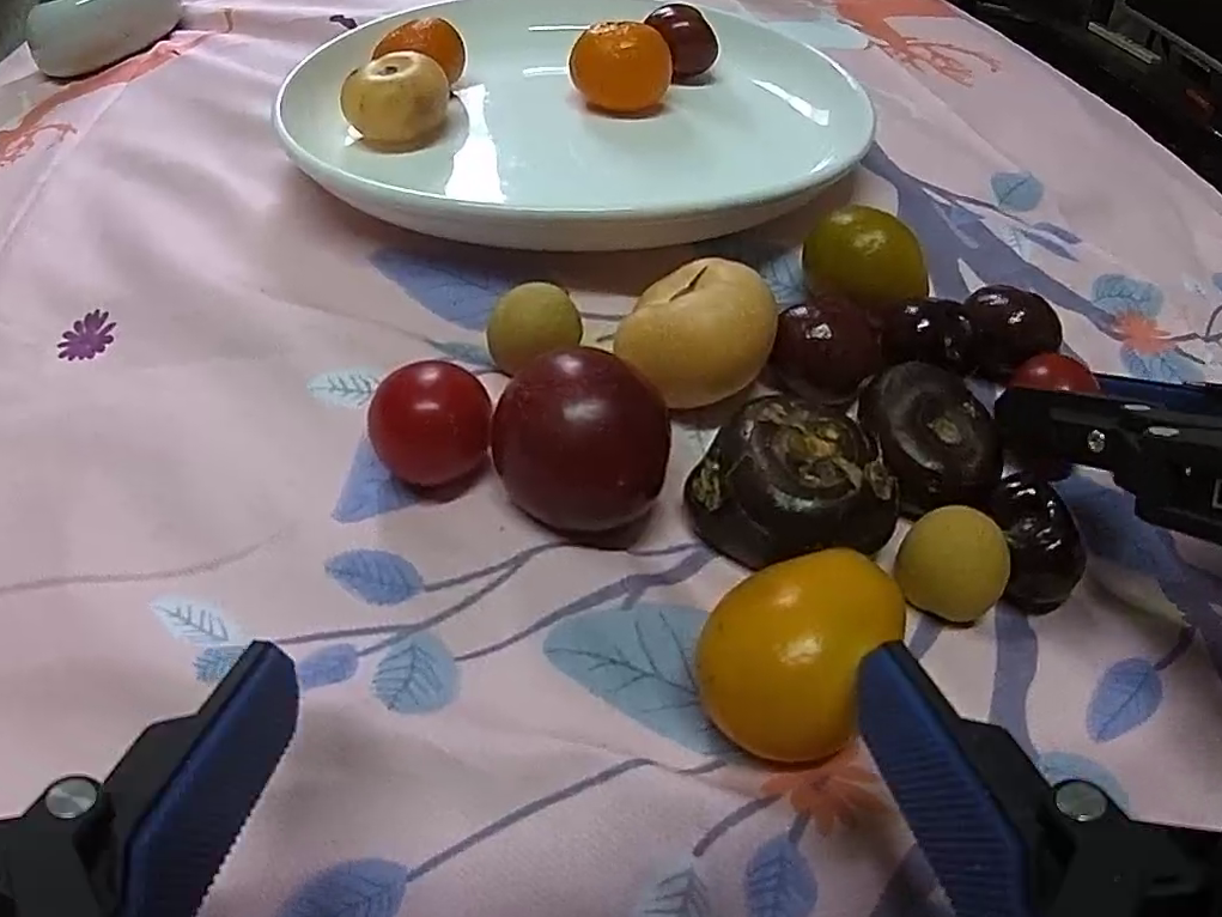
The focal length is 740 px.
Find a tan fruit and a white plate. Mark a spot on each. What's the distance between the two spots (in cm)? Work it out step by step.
Tan fruit: pixel (695, 332), depth ≈ 17.8 cm
White plate: pixel (523, 164), depth ≈ 27.8 cm
Difference across the image ≈ 9.7 cm
Depth difference = 27.8 - 17.8 = 10.0 cm
Total distance = sqrt(difference across the image^2 + depth difference^2) = sqrt(9.7^2 + 10.0^2) = 13.9 cm
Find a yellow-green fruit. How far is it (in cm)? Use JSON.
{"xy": [955, 565], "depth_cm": 14.0}
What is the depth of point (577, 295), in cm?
22.9
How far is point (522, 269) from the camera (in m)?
0.23
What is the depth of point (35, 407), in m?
0.20
